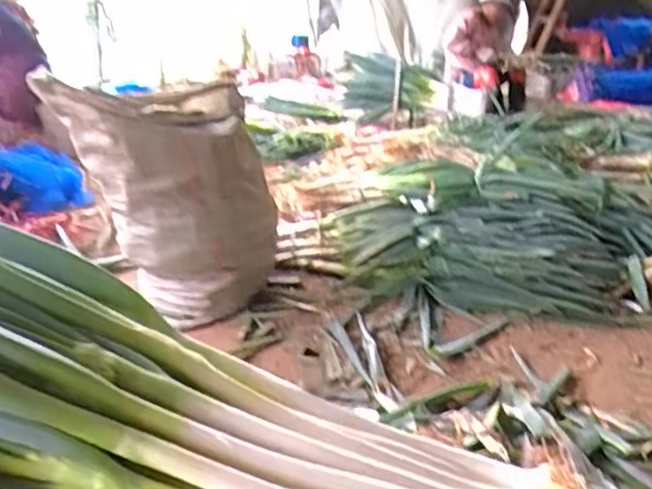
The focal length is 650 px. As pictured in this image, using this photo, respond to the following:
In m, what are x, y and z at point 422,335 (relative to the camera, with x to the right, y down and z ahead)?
(0.231, 0.219, 1.567)

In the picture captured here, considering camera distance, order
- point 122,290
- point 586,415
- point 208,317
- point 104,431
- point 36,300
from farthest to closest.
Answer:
point 208,317 → point 586,415 → point 122,290 → point 36,300 → point 104,431

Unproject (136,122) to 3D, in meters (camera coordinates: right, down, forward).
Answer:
(-0.396, -0.255, 1.377)

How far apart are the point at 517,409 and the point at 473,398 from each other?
9.9 centimetres

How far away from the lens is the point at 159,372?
1.999 ft

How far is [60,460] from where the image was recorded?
516 mm

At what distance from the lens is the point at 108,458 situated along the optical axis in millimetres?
525

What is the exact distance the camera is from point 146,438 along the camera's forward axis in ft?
1.764

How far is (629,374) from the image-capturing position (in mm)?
1445

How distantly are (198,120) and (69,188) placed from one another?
2.484ft

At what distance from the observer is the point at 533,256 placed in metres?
1.713

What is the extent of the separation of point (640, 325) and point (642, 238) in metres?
0.502

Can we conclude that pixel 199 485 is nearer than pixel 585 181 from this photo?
Yes

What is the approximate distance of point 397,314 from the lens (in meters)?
1.664

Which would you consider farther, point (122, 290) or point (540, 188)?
point (540, 188)

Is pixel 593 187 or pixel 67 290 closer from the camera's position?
pixel 67 290

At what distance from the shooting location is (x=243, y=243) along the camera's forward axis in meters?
1.645

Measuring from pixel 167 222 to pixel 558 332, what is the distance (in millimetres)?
968

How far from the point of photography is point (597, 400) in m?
1.340

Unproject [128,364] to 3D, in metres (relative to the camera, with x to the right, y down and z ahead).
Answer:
(-0.180, 0.109, 0.603)

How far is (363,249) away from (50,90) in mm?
880

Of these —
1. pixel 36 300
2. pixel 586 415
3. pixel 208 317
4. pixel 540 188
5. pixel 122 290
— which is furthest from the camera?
pixel 540 188

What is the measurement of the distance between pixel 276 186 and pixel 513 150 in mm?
923
